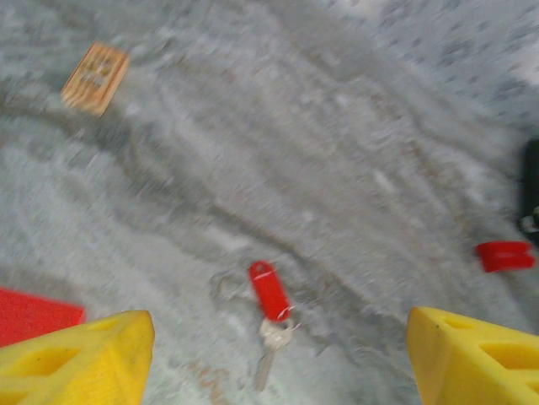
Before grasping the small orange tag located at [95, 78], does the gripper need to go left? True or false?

True

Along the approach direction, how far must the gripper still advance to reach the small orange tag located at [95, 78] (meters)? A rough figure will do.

About 0.21 m

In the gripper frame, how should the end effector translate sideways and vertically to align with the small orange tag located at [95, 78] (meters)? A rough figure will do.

0.15 m left; 0.05 m up

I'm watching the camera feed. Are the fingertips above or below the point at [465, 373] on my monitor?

Above

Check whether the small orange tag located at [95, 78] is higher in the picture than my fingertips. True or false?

True

